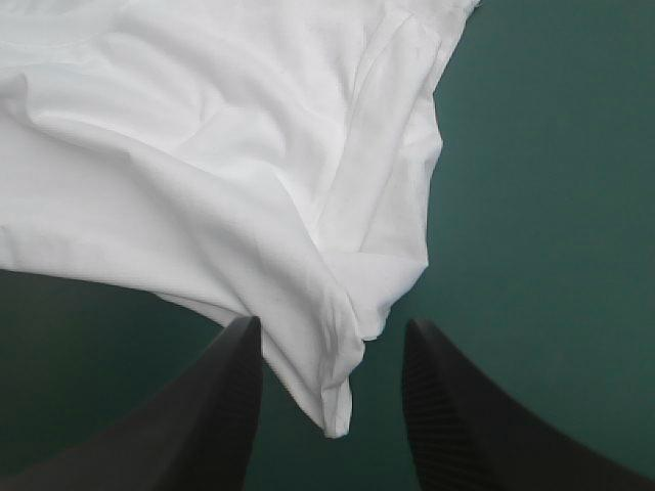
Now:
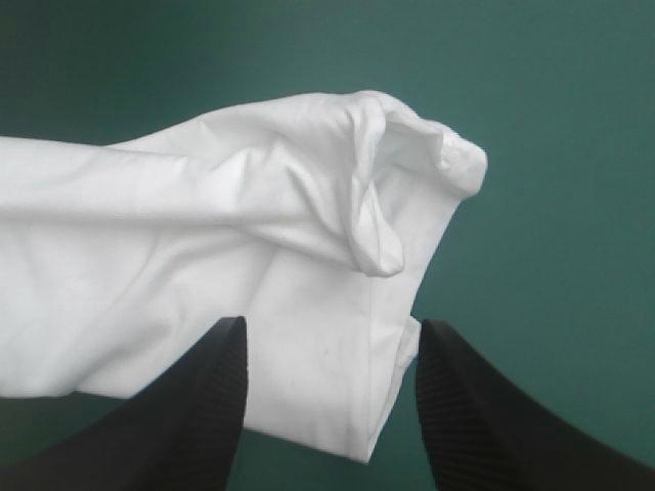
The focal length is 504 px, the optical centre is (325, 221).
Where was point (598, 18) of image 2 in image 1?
out of view
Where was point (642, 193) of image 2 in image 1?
out of view
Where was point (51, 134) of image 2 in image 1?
out of view
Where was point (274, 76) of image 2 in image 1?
out of view
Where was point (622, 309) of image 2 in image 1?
[631, 16]
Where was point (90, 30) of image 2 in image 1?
out of view
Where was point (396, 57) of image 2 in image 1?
out of view
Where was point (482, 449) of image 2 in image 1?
on the gripper
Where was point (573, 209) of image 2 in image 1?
out of view
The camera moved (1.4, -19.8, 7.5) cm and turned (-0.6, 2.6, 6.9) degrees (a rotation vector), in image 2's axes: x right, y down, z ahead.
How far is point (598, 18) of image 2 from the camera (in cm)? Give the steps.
Same point in image 1: out of view, so can't triangulate
Depth: about 26.0 cm
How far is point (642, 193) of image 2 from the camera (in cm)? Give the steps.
Same point in image 1: out of view, so can't triangulate
Depth: about 25.6 cm
